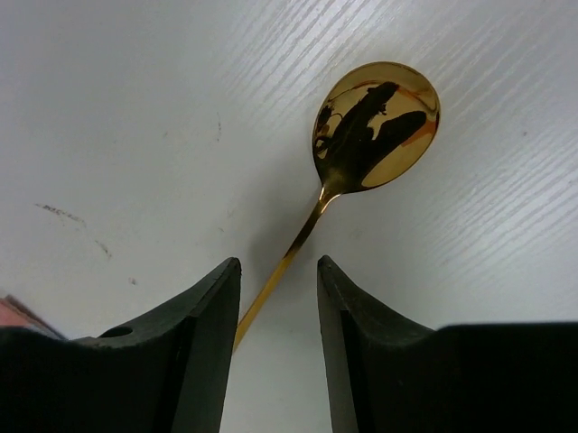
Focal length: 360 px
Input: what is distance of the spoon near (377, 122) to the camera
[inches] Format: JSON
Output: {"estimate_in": 5}
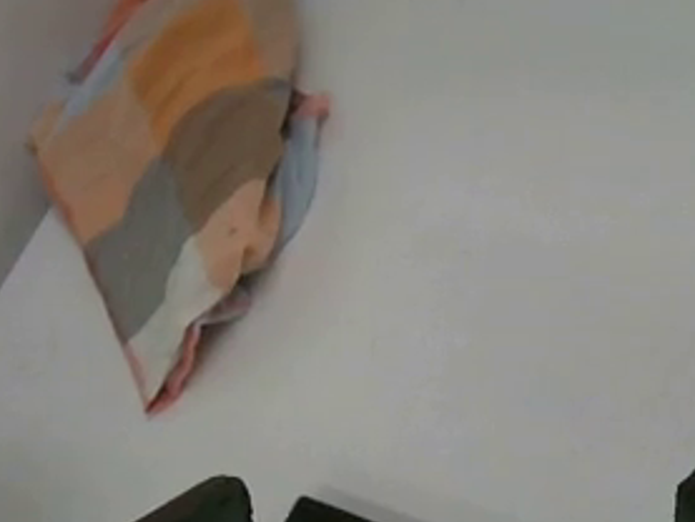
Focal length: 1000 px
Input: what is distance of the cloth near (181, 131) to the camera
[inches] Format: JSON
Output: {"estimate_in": 30}
